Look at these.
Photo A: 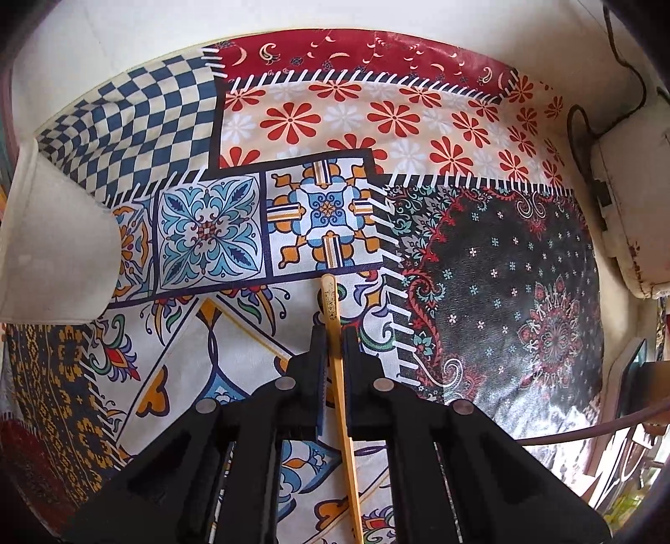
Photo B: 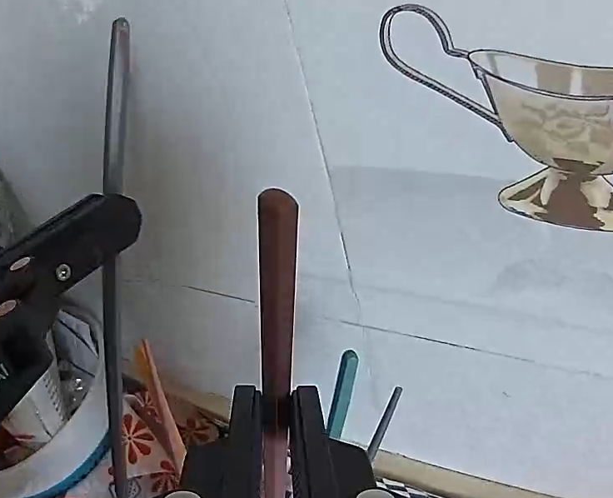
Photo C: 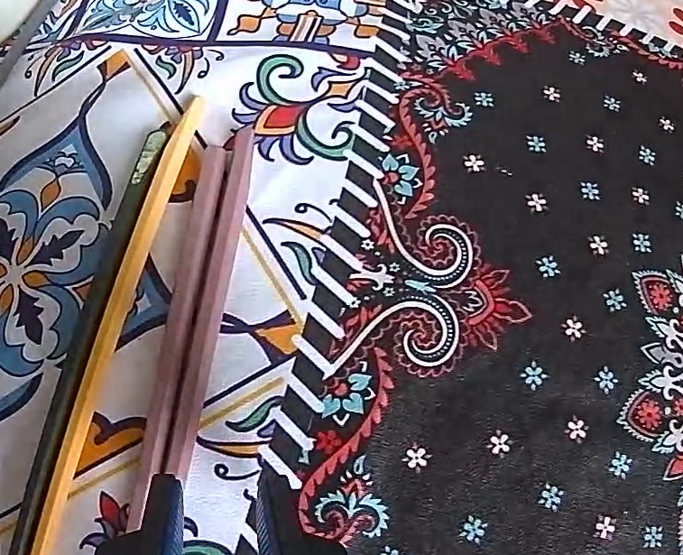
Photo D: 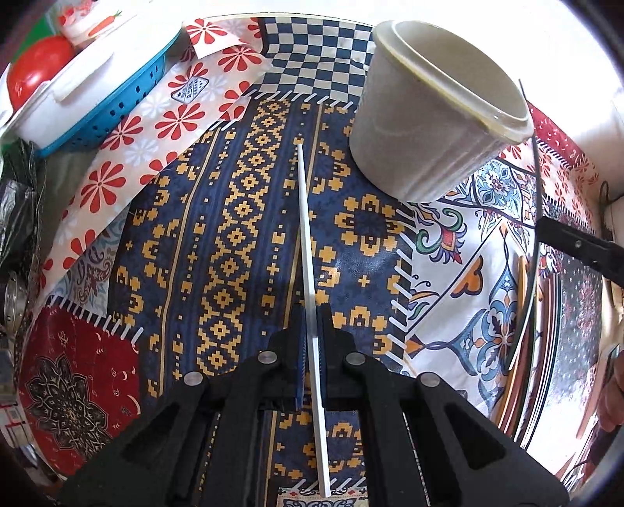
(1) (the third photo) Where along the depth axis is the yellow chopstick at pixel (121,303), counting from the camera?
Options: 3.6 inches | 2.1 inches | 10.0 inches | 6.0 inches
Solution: 6.0 inches
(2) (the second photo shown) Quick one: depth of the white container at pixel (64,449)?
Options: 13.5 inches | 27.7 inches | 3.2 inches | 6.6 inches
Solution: 13.5 inches
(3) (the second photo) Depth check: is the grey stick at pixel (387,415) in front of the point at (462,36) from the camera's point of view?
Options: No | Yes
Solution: No
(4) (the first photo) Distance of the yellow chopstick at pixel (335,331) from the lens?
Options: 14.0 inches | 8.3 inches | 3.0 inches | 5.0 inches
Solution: 5.0 inches
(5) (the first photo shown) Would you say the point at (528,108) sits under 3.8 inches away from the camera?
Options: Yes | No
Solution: No
